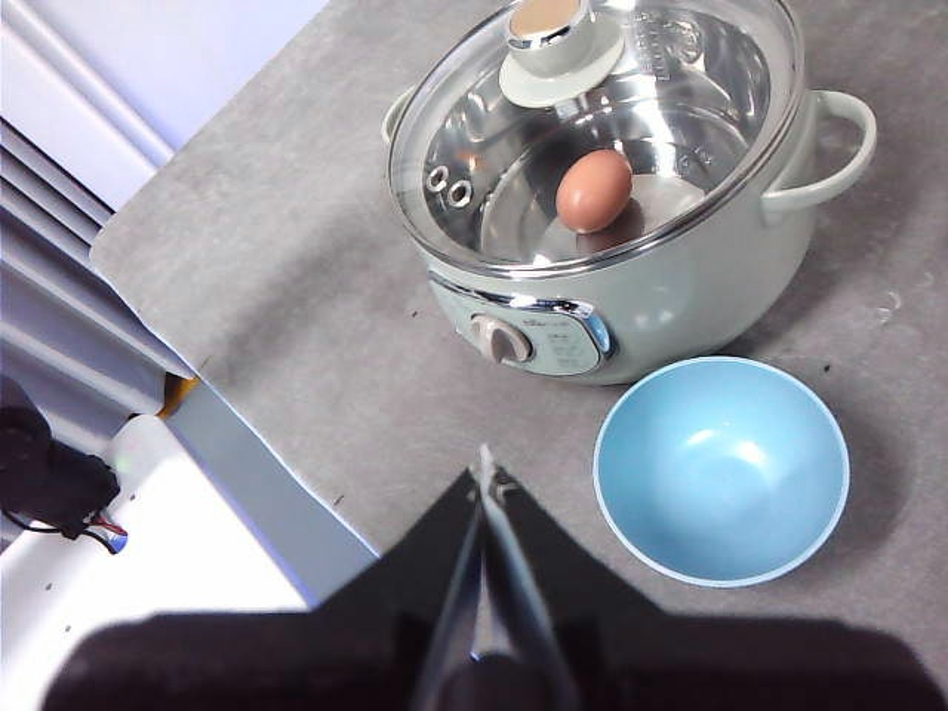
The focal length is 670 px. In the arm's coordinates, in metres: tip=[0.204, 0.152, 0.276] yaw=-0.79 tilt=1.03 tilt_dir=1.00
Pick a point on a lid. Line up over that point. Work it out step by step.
Lid: pixel (696, 102)
Spot straight below the gripper: (656, 700)
Gap right in the image ≈ 0.084 m
Gap up in the image ≈ 0.335 m
Image right, in the arm's axes = (cos(yaw), sin(yaw)) = (cos(-0.79), sin(-0.79)) = (0.704, -0.710)
Image up, in the arm's axes = (-sin(yaw), cos(yaw)) = (0.710, 0.704)
Move = gap right × image right + gap up × image up = 0.084 × (0.704, -0.710) + 0.335 × (0.710, 0.704) = (0.297, 0.176) m
New position = tip + move = (0.204, 0.152) + (0.297, 0.176) = (0.501, 0.328) m
Distance to move = √(0.297² + 0.176²) = 0.345 m
Lined up before the move (within 0.02 m)? 0.345 ≥ 0.02, so no
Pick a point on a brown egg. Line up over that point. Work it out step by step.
Brown egg: pixel (594, 188)
Spot straight below the gripper: (656, 700)
Gap right in the image ≈ 0.012 m (measured parallel to the ground, though from here the point appears left of the landing spot)
Gap up in the image ≈ 0.269 m
Image right, in the arm's axes = (cos(yaw), sin(yaw)) = (cos(-0.79), sin(-0.79)) = (0.704, -0.710)
Image up, in the arm's axes = (-sin(yaw), cos(yaw)) = (0.710, 0.704)
Move = gap right × image right + gap up × image up = 0.012 × (0.704, -0.710) + 0.269 × (0.710, 0.704) = (0.199, 0.181) m
New position = tip + move = (0.204, 0.152) + (0.199, 0.181) = (0.403, 0.333) m
Distance to move = √(0.199² + 0.181²) = 0.269 m
Lined up before the move (within 0.02 m)? 0.269 ≥ 0.02, so no
